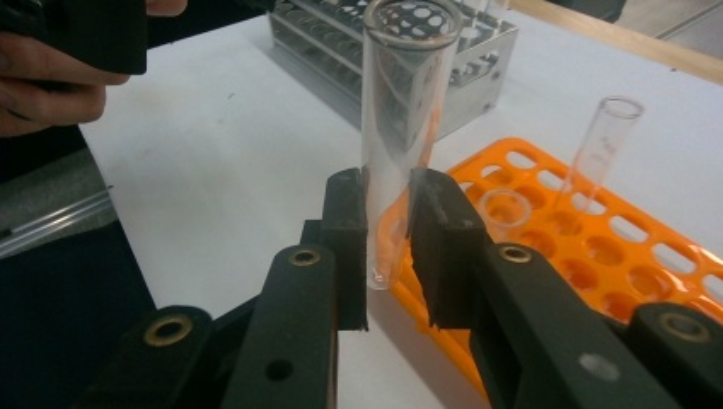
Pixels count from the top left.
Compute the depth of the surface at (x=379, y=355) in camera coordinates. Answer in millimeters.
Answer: about 201 mm
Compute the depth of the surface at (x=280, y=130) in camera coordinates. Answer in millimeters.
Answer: about 327 mm
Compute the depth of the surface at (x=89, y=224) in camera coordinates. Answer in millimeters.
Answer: about 1071 mm
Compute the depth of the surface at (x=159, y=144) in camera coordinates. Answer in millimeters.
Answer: about 321 mm
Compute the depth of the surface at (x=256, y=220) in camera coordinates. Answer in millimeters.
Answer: about 264 mm
